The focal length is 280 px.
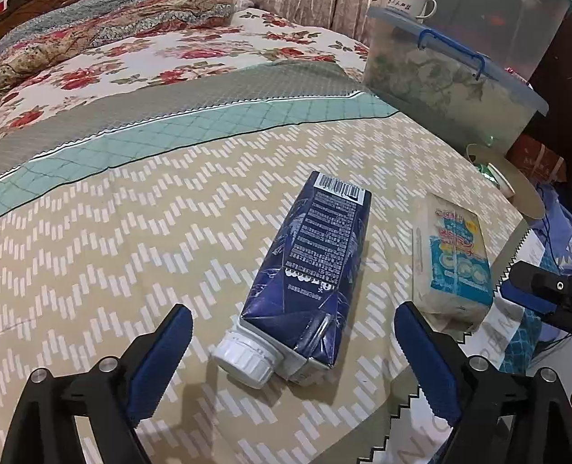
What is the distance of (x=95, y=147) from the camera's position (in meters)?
0.247

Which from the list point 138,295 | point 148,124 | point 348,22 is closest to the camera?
point 138,295

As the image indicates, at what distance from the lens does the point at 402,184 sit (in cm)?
28.7

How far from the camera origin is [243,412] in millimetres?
123

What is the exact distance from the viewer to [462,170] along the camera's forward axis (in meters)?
0.353

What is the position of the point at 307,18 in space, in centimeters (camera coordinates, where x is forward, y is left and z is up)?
(119.4, -10.9, 117.0)

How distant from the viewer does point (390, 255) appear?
213 millimetres

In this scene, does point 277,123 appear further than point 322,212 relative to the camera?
Yes

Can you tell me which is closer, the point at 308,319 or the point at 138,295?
the point at 308,319

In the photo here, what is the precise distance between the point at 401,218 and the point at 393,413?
0.568ft

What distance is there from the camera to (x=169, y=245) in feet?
0.600

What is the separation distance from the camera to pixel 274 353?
4.37 inches

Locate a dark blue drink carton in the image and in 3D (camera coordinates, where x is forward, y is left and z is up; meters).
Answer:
(316, 266), at (0.133, -0.015, -0.017)

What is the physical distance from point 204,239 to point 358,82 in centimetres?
50.0

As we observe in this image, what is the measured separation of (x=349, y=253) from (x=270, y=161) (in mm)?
158

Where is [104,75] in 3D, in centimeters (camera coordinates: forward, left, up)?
(58.9, 53.2, 45.5)

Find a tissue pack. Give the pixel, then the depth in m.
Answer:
(454, 266), 0.172 m

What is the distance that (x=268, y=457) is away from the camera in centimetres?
10.8

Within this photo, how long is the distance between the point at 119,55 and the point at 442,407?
1173mm
